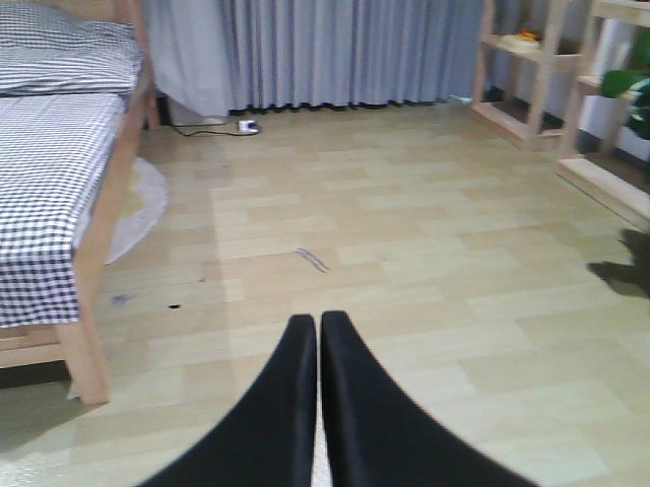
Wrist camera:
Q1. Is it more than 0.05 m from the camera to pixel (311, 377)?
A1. Yes

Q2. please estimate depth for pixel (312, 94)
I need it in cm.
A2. Roughly 327.8 cm from the viewpoint.

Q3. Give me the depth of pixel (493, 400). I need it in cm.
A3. I'd say 126.2 cm.

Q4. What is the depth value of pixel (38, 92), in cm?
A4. The camera is 183.3 cm from pixel (38, 92).

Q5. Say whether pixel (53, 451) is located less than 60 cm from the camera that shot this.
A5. No

